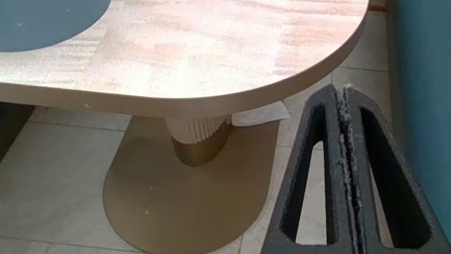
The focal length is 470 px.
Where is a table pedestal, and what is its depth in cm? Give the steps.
Position in the image: (188, 178)
Endpoints: (105, 178), (266, 193)
Size in pixels = sqrt((266 - 105)^2 + (193 - 178)^2) = 162 px
True size: about 38.3 cm
Distance from the camera = focal length * true size / size in pixels = 470 * 38.3 / 162 = 111.1 cm
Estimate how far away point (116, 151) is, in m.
1.162
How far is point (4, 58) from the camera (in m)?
0.330
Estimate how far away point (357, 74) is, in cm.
137.5
